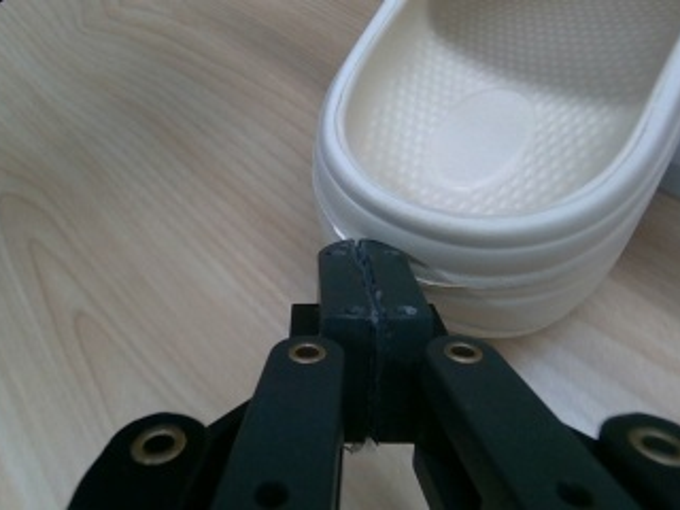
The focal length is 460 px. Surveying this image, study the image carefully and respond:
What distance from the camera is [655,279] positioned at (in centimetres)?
14.7

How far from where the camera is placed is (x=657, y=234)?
15.3 centimetres

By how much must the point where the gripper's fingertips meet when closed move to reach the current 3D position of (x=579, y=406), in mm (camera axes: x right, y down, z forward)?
(63, 36, 20)

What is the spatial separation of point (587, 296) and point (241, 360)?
0.112 metres

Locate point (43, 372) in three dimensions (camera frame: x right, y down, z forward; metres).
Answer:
(-0.109, 0.044, 0.164)

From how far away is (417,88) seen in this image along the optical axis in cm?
14.6

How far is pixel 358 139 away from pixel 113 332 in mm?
115

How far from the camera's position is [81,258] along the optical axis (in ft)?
0.613

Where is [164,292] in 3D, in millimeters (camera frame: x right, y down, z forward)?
(-67, 14, 173)

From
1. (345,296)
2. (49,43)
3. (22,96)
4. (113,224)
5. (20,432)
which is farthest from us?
(49,43)

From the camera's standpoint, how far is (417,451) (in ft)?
0.256

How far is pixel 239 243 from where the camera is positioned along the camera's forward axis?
0.178 meters

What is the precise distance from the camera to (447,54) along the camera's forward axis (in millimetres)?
153

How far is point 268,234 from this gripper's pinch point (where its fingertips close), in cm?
7.4

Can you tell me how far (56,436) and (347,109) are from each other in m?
0.144

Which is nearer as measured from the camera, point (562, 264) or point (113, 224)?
point (562, 264)

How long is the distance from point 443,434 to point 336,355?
0.064 ft

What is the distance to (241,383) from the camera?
0.495ft

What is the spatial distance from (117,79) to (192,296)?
5.71 inches

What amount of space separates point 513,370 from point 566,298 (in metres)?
0.056

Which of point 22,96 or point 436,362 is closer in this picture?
point 436,362

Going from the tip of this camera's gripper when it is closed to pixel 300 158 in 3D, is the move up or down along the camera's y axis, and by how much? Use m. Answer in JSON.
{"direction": "up", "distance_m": 0.047}

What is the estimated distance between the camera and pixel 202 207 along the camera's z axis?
0.189 metres

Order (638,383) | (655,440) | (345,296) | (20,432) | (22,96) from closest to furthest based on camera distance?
(655,440)
(345,296)
(638,383)
(20,432)
(22,96)

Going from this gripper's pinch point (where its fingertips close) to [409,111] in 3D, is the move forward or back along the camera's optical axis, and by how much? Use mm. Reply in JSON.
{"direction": "forward", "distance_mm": 27}

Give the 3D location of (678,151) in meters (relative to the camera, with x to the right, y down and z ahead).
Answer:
(0.110, -0.034, 0.155)

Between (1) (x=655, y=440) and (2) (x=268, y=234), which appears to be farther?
(2) (x=268, y=234)
